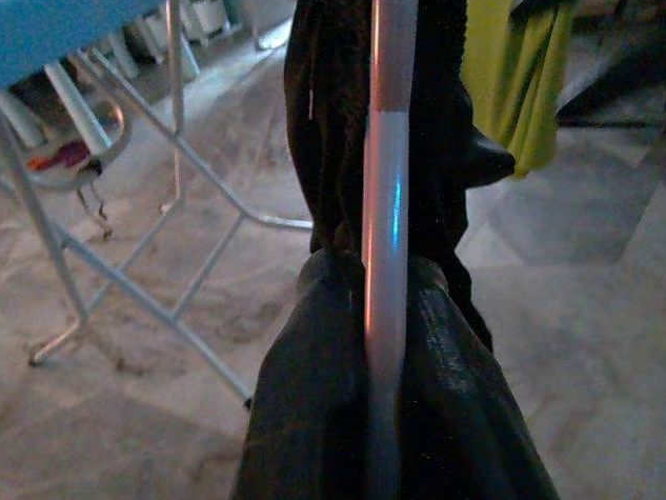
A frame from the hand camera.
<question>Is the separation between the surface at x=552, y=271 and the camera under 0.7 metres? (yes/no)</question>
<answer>No.</answer>
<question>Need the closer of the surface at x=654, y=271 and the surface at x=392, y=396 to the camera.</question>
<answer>Of the surface at x=654, y=271 and the surface at x=392, y=396, nearest the camera position is the surface at x=392, y=396.</answer>
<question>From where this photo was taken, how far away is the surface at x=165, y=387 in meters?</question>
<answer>Looking through the camera, the surface at x=165, y=387 is about 0.899 metres away.</answer>
